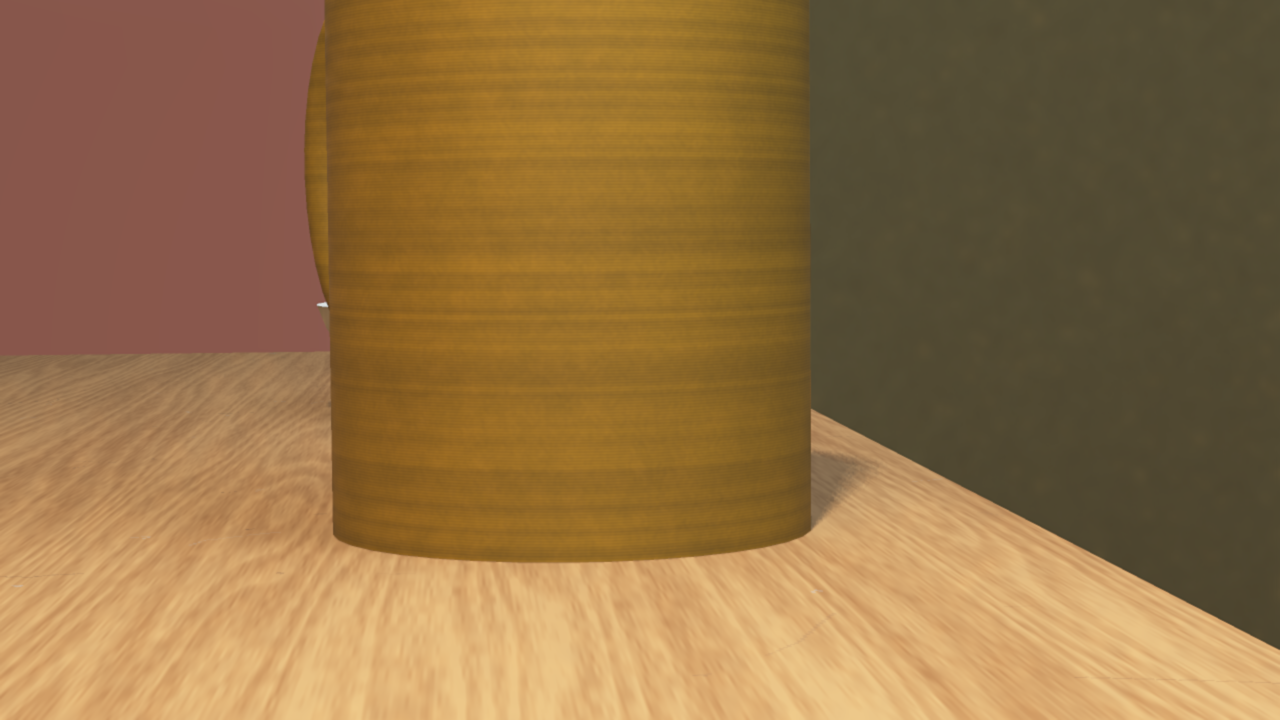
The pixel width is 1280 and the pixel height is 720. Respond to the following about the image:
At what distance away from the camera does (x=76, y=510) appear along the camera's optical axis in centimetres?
38.5

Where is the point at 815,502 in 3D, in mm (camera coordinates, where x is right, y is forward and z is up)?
(30, 387, -25)

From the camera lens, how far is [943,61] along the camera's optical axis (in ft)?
14.12

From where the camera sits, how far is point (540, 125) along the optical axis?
1.039ft

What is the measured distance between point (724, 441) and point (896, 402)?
13.613ft

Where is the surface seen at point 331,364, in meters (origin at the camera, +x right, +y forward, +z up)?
(-0.048, 0.348, -0.001)

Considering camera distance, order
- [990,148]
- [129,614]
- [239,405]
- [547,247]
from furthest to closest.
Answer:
[990,148], [239,405], [547,247], [129,614]

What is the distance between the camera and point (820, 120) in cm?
458.6

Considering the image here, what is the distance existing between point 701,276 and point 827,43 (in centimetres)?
429.8

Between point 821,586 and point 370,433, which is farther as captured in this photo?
point 370,433

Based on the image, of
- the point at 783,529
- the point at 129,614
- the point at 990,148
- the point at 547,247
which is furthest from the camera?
the point at 990,148

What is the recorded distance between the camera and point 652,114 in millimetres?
319

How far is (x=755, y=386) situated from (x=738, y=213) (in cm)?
2.6

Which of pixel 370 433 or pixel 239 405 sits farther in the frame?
pixel 239 405

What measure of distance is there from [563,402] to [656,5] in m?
0.06

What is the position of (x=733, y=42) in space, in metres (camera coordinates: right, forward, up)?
(0.013, 0.325, 0.046)

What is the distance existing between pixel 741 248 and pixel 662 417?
28mm

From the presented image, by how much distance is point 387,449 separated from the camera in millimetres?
330

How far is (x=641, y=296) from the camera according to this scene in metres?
0.32

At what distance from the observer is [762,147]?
1.083ft

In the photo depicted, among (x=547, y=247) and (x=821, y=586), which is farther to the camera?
(x=547, y=247)

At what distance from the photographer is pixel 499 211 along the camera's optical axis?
1.044ft

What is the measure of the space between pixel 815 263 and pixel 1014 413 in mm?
614
